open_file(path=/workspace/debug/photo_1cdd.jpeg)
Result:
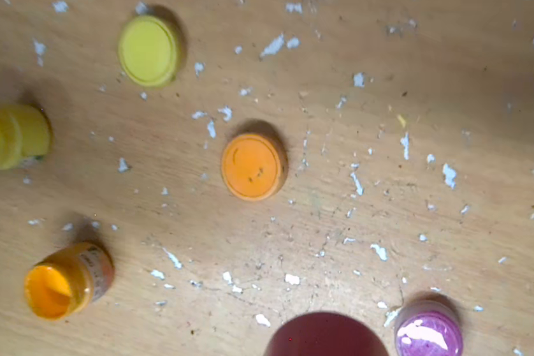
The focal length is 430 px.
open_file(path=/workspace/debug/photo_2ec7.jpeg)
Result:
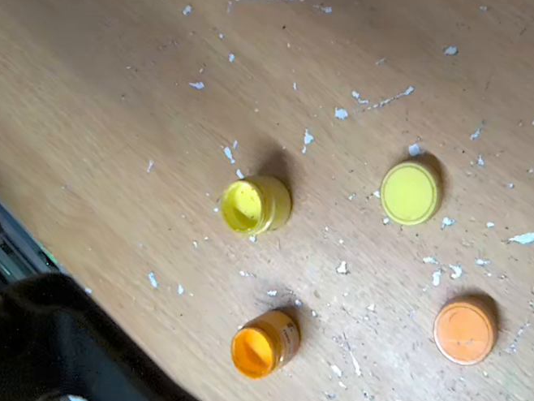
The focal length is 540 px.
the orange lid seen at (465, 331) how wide 0.03 m
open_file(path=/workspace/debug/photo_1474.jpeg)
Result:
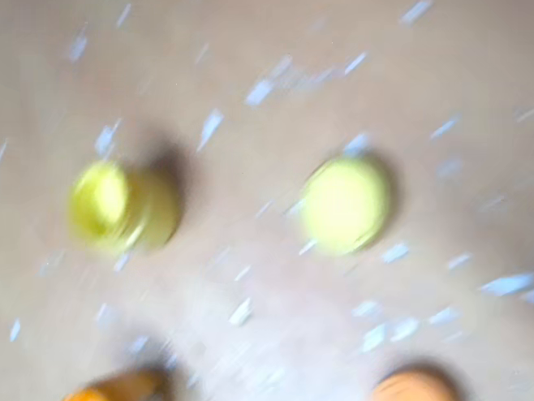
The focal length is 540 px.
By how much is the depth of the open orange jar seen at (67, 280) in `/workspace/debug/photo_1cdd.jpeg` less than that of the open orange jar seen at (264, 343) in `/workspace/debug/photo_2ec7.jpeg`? 0.10 m
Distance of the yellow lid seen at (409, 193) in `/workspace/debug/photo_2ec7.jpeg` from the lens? 0.30 m
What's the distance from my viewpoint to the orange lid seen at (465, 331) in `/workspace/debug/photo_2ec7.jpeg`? 0.29 m
